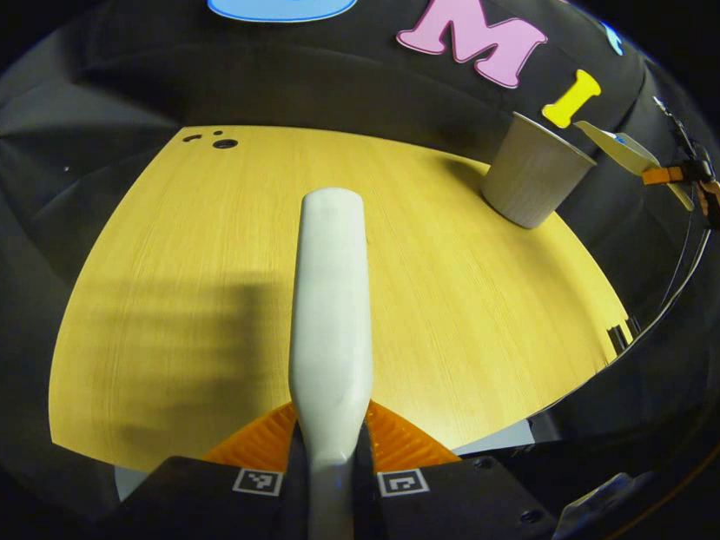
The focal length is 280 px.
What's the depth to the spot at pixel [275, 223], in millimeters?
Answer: 359 millimeters
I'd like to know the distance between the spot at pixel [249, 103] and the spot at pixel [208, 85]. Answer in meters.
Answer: 0.116 meters
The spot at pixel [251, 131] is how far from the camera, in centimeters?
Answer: 55.1 centimeters
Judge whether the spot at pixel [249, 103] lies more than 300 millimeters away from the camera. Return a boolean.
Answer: true
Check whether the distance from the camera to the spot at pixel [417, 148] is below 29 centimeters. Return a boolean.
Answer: false
